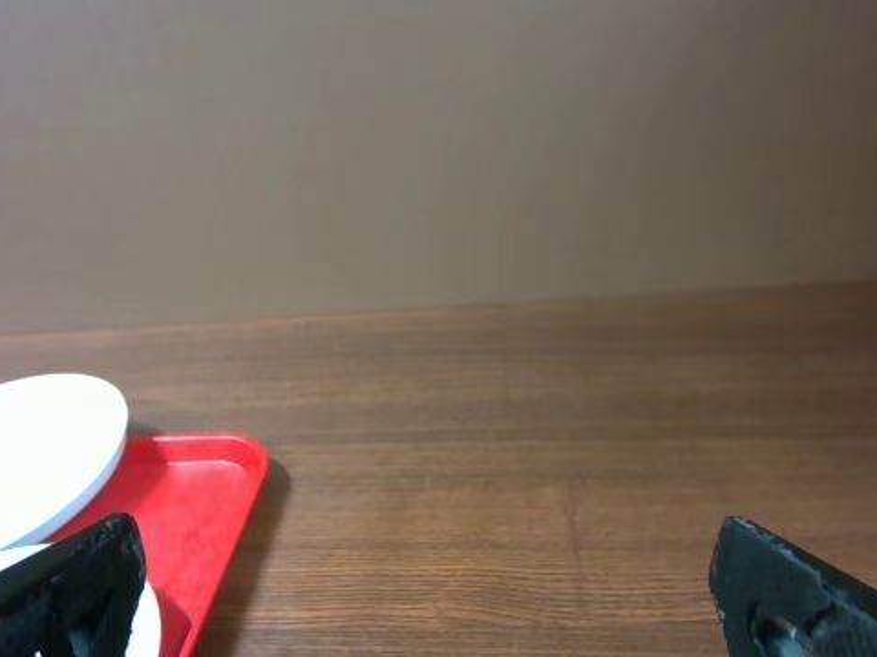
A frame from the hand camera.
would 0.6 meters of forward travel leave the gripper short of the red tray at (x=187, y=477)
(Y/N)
N
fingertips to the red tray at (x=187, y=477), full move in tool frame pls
0.164 meters left, 0.188 meters down and 0.248 meters forward
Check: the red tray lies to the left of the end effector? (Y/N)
Y
